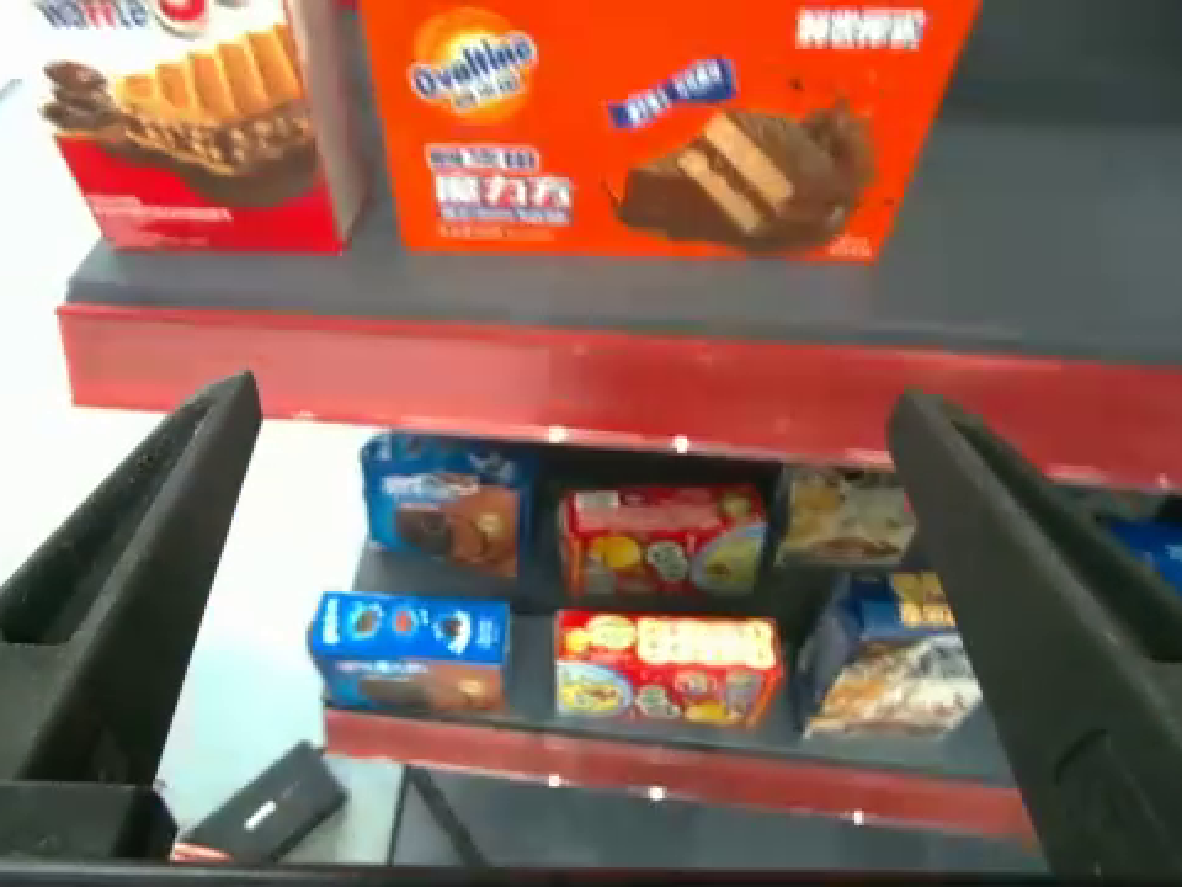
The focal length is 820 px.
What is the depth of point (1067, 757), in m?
0.09
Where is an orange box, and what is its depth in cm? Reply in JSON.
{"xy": [634, 126], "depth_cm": 24.9}
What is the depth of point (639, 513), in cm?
58.9
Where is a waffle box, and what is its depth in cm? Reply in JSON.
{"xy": [195, 107], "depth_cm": 25.5}
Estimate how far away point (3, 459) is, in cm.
141.2
